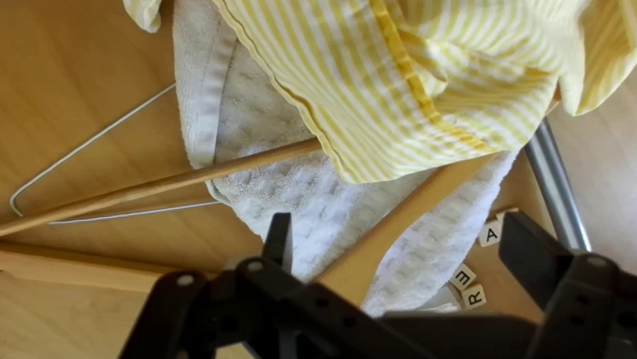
<question>Hey, which is nearer the camera, the white towel seen at (311,197) or the yellow striped cloth seen at (354,89)?</question>
<answer>the yellow striped cloth</answer>
<question>Tell me: the surface at (555,80) or the table seen at (72,64), which is nearer the camera?</question>
<answer>the surface at (555,80)</answer>
<question>Depth-wise, which is further back, the surface at (21,28) or the surface at (634,186)?</question>
<answer>the surface at (634,186)</answer>
<question>Tell me if the surface at (573,95) is farther away than the surface at (329,301). Return a boolean.</question>
<answer>true</answer>
<question>What is the depth value of the surface at (157,80) in millimetres? Roughly is fine.</question>
<answer>263 millimeters</answer>
